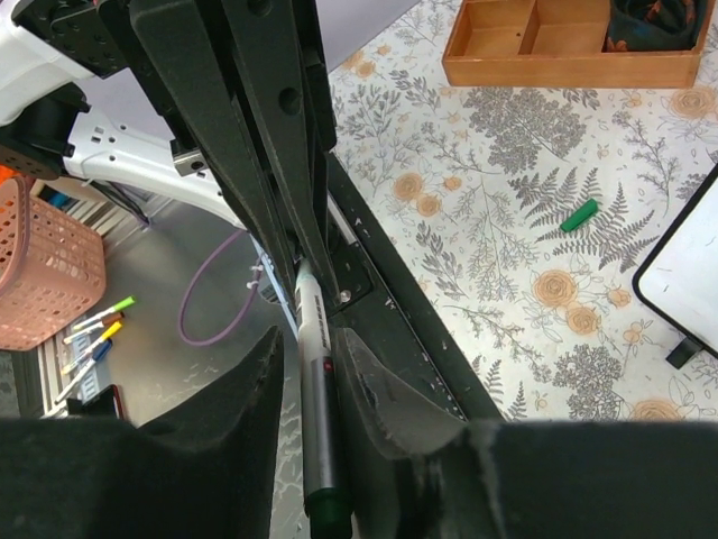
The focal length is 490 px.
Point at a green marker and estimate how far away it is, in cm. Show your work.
Position in the image: (590, 207)
Edge pixels: (563, 231), (596, 202)
Size in the image = √((596 - 563)² + (231 - 202)²) = 44 px
True size ≈ 4.3 cm
Depth = focal length × true size / size in the image = 490 × 4.3 / 44 = 47.9 cm
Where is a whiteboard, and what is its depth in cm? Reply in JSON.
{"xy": [709, 277], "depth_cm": 37.6}
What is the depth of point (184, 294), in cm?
73.6
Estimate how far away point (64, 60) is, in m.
0.302
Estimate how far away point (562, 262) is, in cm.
49.9
